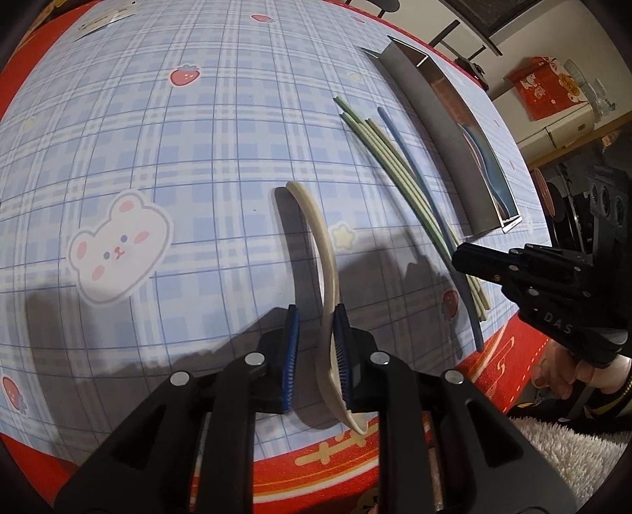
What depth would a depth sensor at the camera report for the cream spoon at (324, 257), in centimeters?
13.1
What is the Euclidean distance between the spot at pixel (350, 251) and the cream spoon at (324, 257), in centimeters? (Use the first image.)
2.9
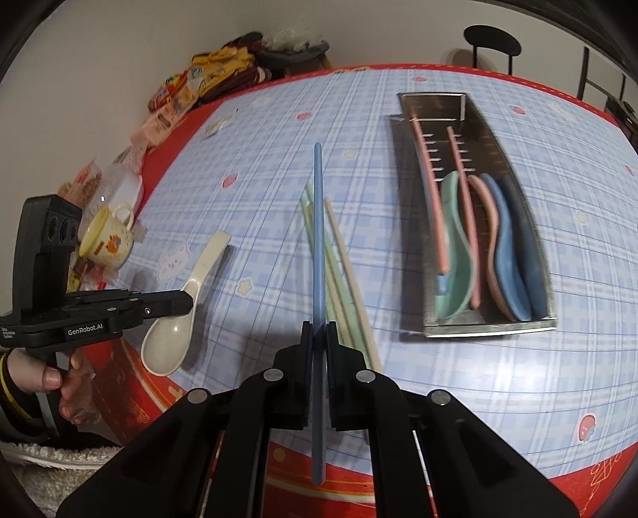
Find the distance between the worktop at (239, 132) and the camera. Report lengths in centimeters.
39.0
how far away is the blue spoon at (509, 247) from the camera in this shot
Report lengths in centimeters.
14.7
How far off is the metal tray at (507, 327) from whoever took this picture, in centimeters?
11.1
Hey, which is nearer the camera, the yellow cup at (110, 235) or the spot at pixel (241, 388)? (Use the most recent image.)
spot at pixel (241, 388)
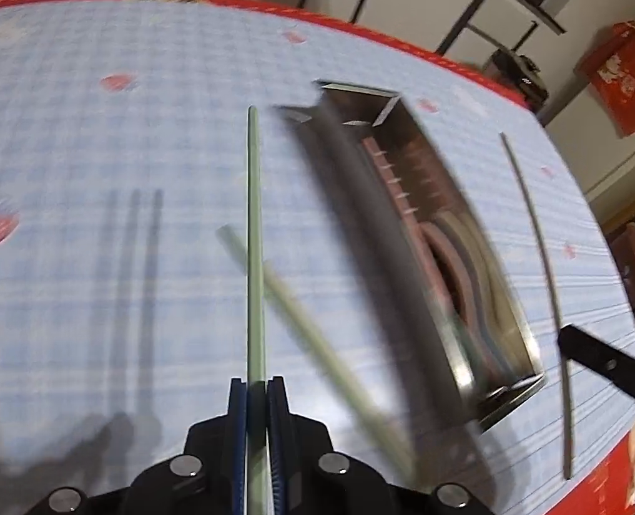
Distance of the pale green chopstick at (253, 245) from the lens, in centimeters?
14.8
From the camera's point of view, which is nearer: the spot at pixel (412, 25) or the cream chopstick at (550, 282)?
cream chopstick at (550, 282)
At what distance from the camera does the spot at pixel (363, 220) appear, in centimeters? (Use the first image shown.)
16.4
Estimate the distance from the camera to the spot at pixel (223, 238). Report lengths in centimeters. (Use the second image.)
21.7
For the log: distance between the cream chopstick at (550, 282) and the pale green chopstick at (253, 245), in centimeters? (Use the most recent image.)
38.1
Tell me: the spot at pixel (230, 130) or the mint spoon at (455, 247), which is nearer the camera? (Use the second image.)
mint spoon at (455, 247)
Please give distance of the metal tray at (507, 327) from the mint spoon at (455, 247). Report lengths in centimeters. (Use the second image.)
7.5
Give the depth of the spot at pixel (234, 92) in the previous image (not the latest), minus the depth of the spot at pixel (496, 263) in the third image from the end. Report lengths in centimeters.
50.7
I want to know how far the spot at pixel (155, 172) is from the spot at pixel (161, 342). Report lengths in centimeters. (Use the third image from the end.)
9.4
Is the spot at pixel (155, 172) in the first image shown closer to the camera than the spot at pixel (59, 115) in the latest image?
Yes.
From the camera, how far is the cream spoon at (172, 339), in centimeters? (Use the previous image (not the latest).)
17.1
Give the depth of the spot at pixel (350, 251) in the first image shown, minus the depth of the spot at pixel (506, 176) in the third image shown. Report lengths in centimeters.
-30.0
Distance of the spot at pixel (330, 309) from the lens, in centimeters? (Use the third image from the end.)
12.5
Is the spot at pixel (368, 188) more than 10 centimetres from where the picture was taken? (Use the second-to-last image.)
Yes.
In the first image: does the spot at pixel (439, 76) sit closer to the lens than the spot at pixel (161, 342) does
No.
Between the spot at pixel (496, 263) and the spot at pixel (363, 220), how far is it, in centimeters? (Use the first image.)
10.0
